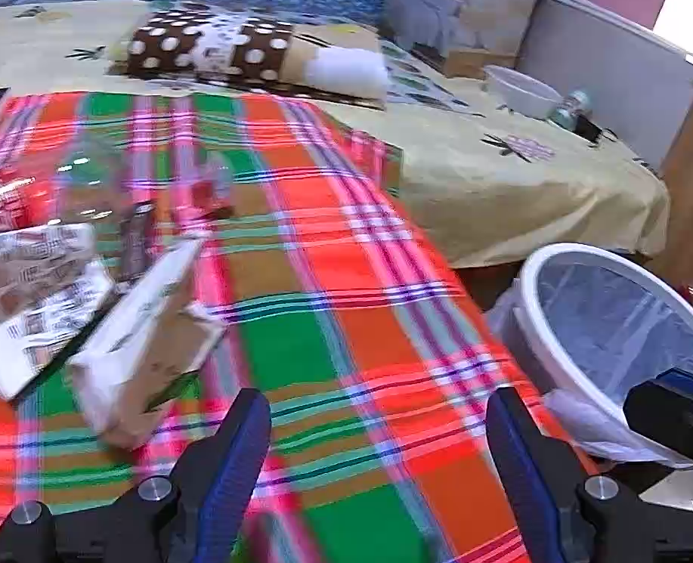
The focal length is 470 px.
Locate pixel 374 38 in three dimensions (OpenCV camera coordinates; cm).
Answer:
(5.0, -50.0, 86.8)

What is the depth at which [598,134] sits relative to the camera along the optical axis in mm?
1072

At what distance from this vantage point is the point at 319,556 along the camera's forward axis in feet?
0.51

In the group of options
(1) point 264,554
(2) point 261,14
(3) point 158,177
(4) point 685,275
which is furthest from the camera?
(2) point 261,14

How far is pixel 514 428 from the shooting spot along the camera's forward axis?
3.75 inches

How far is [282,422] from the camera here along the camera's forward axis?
0.674 ft

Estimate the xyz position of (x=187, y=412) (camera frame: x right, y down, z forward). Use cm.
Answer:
(-7.2, 5.8, 19.6)

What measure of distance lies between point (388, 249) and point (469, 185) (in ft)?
1.46

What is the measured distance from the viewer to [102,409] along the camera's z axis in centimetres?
14.8

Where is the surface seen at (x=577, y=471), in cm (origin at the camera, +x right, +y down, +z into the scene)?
(4.5, 3.8, 7.8)

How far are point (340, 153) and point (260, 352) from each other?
0.24 meters

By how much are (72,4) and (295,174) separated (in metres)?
1.21

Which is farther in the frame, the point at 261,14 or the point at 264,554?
the point at 261,14

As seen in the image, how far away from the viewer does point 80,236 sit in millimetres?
210

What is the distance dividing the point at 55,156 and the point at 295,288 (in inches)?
9.19

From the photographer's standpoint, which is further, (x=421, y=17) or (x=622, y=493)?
(x=421, y=17)

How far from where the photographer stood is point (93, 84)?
650 millimetres

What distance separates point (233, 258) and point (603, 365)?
40.3 cm

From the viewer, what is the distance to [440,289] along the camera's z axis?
304 millimetres

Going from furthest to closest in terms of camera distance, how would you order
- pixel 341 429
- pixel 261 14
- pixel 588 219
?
pixel 261 14 → pixel 588 219 → pixel 341 429

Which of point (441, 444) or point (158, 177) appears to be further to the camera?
point (158, 177)

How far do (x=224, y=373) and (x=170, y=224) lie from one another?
0.13 metres

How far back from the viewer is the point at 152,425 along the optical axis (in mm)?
182
